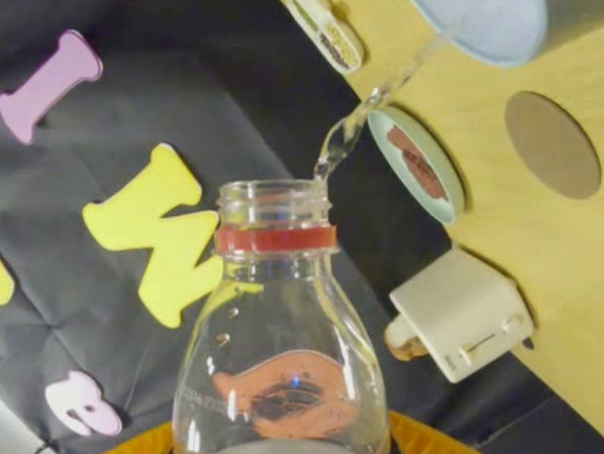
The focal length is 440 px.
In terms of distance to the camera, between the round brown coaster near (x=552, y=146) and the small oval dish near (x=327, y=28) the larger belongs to the small oval dish.
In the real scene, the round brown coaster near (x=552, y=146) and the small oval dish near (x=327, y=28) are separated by 0.361 metres, point to point.
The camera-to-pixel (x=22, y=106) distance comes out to 0.807 metres.
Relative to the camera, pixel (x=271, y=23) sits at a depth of 0.735 metres.
